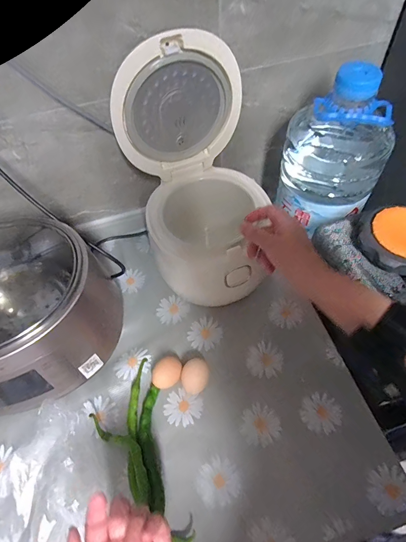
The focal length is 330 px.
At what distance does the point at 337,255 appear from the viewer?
0.48m

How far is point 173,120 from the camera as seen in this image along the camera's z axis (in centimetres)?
48.9

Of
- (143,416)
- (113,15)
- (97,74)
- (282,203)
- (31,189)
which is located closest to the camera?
(113,15)

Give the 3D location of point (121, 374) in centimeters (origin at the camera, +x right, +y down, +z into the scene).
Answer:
(-13.2, 16.7, 52.7)

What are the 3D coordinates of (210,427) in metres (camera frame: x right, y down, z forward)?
(0.011, 0.233, 0.487)

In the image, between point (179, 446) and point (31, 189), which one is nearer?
point (179, 446)

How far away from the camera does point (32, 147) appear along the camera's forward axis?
0.50 m

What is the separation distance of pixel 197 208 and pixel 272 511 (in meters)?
0.47

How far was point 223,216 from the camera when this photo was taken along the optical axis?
1.924ft

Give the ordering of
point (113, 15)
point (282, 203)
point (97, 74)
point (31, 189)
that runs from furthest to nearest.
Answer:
1. point (282, 203)
2. point (31, 189)
3. point (97, 74)
4. point (113, 15)

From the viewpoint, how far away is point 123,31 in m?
0.42

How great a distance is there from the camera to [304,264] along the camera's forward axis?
0.38m

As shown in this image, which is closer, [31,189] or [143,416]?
[143,416]

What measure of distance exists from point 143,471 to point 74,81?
1.770ft

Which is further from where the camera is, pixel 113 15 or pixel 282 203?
pixel 282 203

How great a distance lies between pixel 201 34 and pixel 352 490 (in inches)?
23.96

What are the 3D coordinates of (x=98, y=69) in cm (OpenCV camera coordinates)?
(-14.2, -27.1, 44.1)

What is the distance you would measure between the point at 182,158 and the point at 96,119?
0.14m

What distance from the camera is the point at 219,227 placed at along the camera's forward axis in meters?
0.60

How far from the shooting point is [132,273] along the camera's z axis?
2.116ft

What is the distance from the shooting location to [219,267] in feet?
1.60

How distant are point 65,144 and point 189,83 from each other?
21.5 cm

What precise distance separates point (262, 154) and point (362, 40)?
23.3cm
